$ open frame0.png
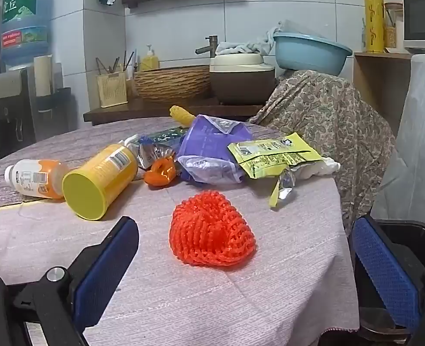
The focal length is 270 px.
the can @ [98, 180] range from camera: 0.31m.
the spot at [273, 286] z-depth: 0.22m.
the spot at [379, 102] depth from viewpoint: 1.23m.
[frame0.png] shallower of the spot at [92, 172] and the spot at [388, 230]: The spot at [92, 172].
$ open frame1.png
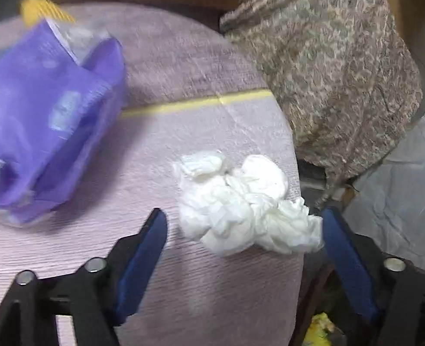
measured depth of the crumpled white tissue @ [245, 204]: 0.12m.
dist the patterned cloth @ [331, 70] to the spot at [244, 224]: 0.61m.
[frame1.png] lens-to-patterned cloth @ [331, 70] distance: 0.59m.
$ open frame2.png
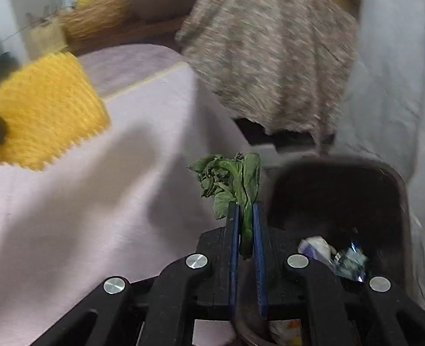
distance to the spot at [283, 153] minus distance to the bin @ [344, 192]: 0.64m.
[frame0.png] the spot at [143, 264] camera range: 0.26m.
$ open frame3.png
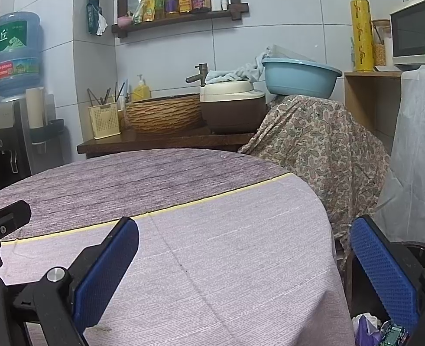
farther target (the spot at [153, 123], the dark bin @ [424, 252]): The spot at [153, 123].
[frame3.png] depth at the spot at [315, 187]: 0.96m.
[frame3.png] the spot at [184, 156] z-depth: 0.72m.
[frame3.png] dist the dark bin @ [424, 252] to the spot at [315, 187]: 0.55m.
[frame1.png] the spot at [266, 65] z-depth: 0.64m.
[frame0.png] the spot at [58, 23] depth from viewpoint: 0.99m.
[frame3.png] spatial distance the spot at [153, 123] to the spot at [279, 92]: 0.54m.
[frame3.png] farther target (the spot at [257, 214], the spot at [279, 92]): The spot at [279, 92].
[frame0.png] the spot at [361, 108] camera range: 0.89m.
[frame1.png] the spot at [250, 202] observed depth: 0.12m.
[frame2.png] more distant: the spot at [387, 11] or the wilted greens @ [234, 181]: The spot at [387, 11].
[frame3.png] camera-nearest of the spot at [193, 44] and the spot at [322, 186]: The spot at [322, 186].
